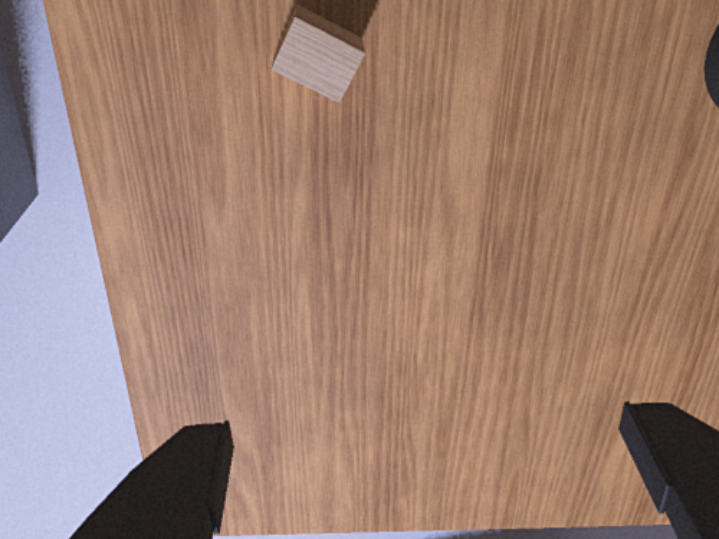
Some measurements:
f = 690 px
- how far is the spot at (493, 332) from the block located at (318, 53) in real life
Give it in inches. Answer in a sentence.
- Going straight from the block located at (318, 53) to the spot at (493, 332) covers 9.8 inches.
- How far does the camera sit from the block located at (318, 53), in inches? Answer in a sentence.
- The block located at (318, 53) appears at a camera distance of 14.4 inches.
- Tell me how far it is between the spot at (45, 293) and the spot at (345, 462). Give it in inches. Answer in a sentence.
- The estimated distance from the spot at (345, 462) to the spot at (45, 293) is 38.4 inches.
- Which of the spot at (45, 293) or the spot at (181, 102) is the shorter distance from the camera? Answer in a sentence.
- Of the spot at (45, 293) and the spot at (181, 102), the one in front from the camera's view is the spot at (181, 102).
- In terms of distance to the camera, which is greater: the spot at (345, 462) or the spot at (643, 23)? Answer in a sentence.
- Of the spot at (345, 462) and the spot at (643, 23), the one sitting further away is the spot at (345, 462).
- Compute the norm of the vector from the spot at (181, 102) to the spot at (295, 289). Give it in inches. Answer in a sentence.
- Between the spot at (181, 102) and the spot at (295, 289), the distance is 5.8 inches.
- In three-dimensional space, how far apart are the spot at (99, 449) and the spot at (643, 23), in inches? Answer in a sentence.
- The actual distance between the spot at (99, 449) and the spot at (643, 23) is close to 58.9 inches.
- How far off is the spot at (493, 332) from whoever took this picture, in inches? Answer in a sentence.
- The range from the camera to the spot at (493, 332) is 20.2 inches.
